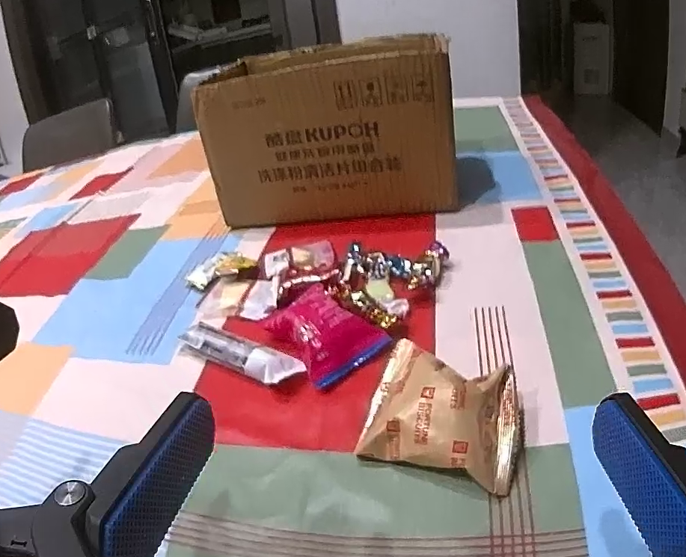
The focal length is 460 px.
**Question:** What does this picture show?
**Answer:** A gripper is held over a table with a colorful patchwork cloth, where a pile of wrapped sweets and snack packets lies in front of a cardboard box.

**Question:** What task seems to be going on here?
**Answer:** The gripper seems to be about to pick up wrapped snacks, perhaps to put them in the box.

**Question:** I'd like to know which is nearer the camera: the spot at (314, 37) or the silver-black bar @ (241, 353).
**Answer:** the silver-black bar @ (241, 353)

